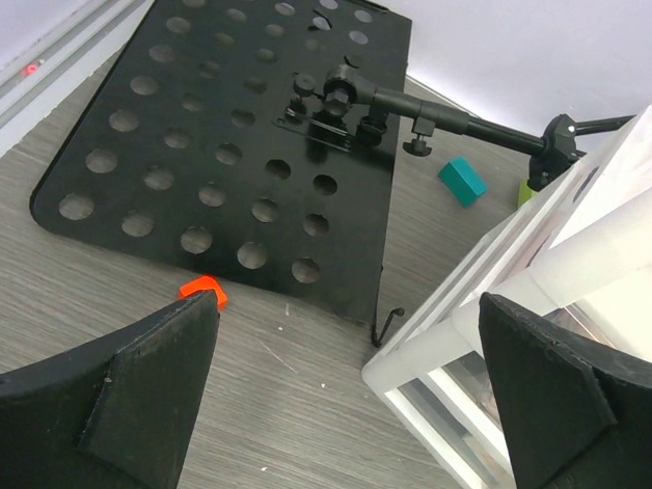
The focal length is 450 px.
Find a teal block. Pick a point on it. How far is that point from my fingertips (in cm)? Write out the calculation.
Where the fingertips would meet: pixel (347, 306), depth: about 14.9 cm
Teal block: pixel (461, 180), depth: about 49.3 cm
Ahead = object depth - fingertip depth = 49.3 - 14.9 = 34.4 cm
Right of the fingertips: about 12.0 cm
Down from the fingertips: about -9.7 cm
Distance = sqrt(ahead^2 + right^2 + down^2) = sqrt(34.4^2 + 12.0^2 + (-9.7)^2) = 37.7 cm
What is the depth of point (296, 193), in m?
0.385
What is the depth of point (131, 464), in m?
0.092
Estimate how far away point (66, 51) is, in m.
0.429
